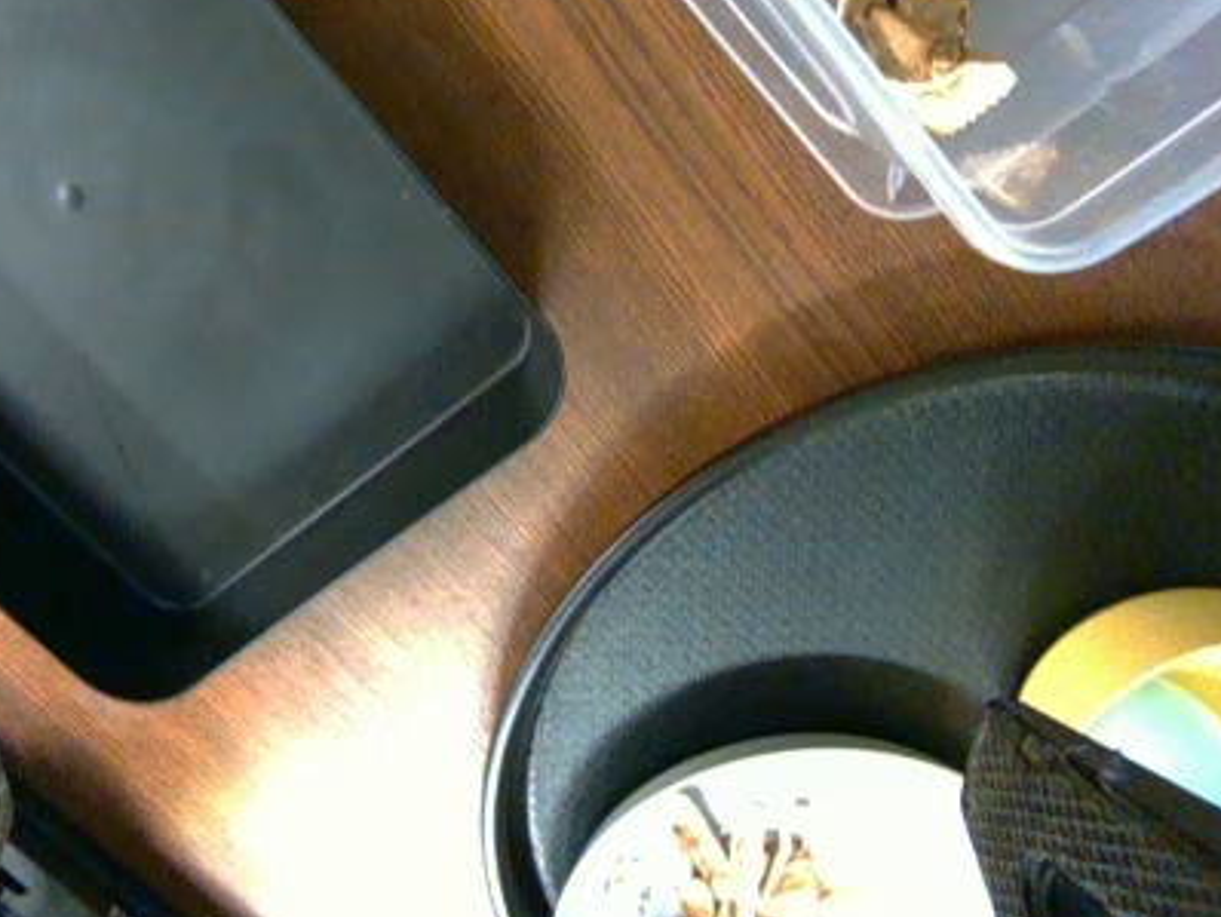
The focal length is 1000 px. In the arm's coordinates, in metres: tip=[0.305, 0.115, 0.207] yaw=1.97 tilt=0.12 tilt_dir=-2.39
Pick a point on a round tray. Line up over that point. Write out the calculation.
Round tray: pixel (842, 593)
Spot straight below the gripper: (522, 275)
Error right in the picture ~ 0.109 m
Error up in the picture ~ -0.105 m
Picture right, in the arm's axes = (cos(yaw), sin(yaw)) = (cos(1.97), sin(1.97)) = (-0.389, 0.921)
Picture up, in the arm's axes = (-sin(yaw), cos(yaw)) = (-0.921, -0.389)
Move = error right * picture right + error up * picture up = 0.109 * (-0.389, 0.921) + (-0.105) * (-0.921, -0.389) = (0.054, 0.141) m
New position = tip + move = (0.305, 0.115) + (0.054, 0.141) = (0.359, 0.256) m
Length of the move = sqrt(0.054**2 + 0.141**2) = 0.151 m
Lined up already (within 0.02 m)? 0.151 >= 0.02, so no
